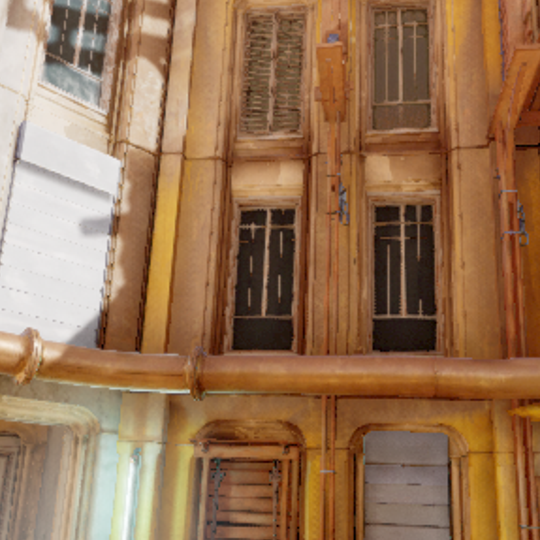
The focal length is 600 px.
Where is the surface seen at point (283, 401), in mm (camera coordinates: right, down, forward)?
(199, 1972, 8687)

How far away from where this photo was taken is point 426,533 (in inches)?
312

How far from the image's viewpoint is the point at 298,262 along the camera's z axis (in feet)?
32.2

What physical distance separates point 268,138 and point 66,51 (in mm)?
3539

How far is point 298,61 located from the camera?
11.3 metres

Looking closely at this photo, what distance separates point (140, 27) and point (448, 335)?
7373mm

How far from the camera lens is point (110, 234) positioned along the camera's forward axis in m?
9.46

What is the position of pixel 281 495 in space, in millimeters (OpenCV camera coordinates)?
(166, 3284, 8357)

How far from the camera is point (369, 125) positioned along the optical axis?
1060 centimetres

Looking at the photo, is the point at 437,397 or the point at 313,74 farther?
the point at 313,74

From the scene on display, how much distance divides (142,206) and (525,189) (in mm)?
6081

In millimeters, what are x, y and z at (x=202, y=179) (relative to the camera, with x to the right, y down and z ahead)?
(-1124, -1446, 10373)

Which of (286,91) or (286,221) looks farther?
(286,91)

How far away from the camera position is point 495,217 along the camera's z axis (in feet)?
29.9

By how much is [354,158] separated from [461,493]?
5.47 metres

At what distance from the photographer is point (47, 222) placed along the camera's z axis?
29.2 feet

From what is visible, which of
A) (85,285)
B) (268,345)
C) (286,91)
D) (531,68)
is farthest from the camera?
(286,91)

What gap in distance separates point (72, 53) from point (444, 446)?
28.2 feet

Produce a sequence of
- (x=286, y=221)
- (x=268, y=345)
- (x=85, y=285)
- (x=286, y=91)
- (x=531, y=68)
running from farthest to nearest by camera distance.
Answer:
1. (x=286, y=91)
2. (x=286, y=221)
3. (x=268, y=345)
4. (x=85, y=285)
5. (x=531, y=68)

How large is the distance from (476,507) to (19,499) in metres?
7.28

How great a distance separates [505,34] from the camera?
9890 mm

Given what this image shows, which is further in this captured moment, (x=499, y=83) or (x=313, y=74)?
(x=313, y=74)

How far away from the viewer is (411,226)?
9956mm
